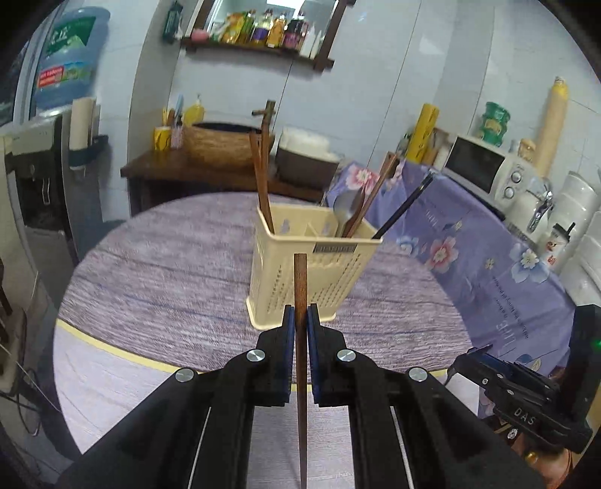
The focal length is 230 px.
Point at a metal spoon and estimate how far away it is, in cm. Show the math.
Location: (347, 202)
Opposite edges: (333, 204), (352, 217)
Size in the image = √((352 − 333)² + (217 − 204)²) = 23 px
Actual size ≈ 3.1 cm
Depth = focal length × actual size / size in the image = 230 × 3.1 / 23 = 31.0 cm
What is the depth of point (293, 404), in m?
0.227
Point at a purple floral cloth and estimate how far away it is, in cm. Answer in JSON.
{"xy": [449, 233], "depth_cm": 77.1}
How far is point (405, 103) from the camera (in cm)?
106.8
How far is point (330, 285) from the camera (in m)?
0.292
